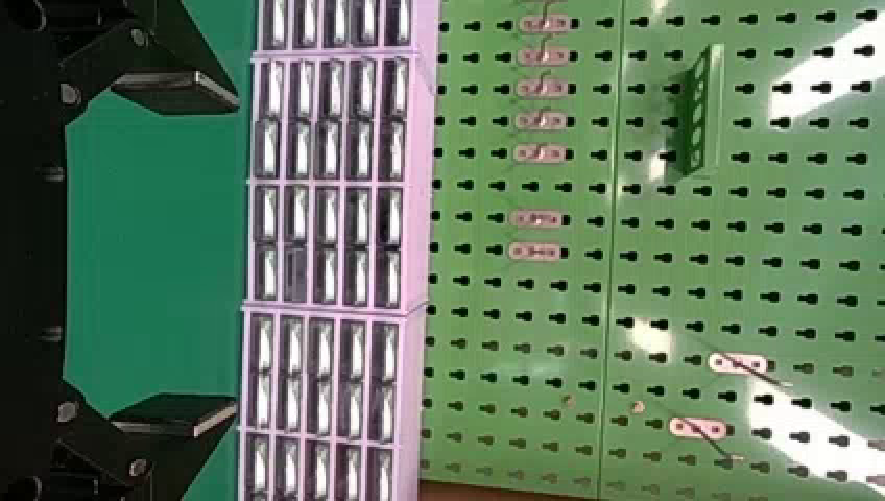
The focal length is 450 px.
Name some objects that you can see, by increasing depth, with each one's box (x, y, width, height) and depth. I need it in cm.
- green pegboard: [67, 0, 188, 501]; 45.0 cm
- purple storage rack: [238, 0, 202, 501]; 57.9 cm
- green perforated bracket: [680, 44, 46, 131]; 59.2 cm
- green pegboard: [601, 0, 284, 501]; 64.4 cm
- green pegboard: [422, 0, 198, 497]; 69.3 cm

